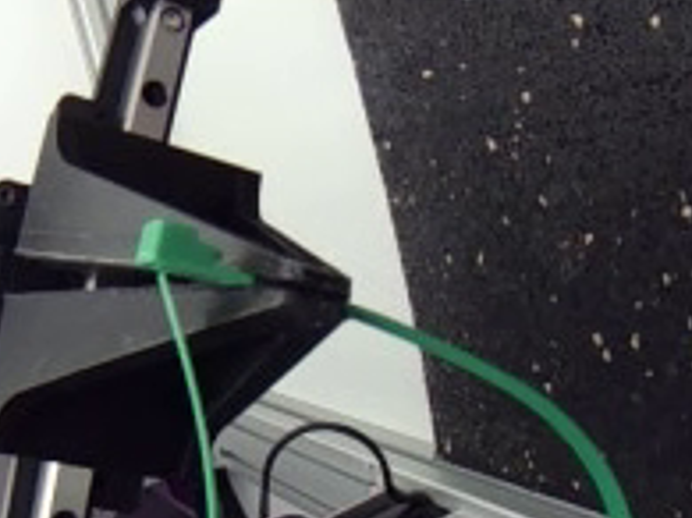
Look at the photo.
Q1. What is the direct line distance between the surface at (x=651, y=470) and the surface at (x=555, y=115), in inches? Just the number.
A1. 6.7

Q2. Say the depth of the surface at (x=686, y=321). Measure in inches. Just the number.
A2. 12.8

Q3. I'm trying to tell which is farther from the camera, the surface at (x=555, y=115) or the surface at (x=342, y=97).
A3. surface at (x=342, y=97)

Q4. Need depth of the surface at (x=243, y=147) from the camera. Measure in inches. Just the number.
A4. 24.6

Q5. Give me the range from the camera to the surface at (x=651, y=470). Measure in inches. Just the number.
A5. 14.2

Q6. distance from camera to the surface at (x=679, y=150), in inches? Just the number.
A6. 12.1

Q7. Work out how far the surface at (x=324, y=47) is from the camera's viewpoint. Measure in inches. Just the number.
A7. 19.7

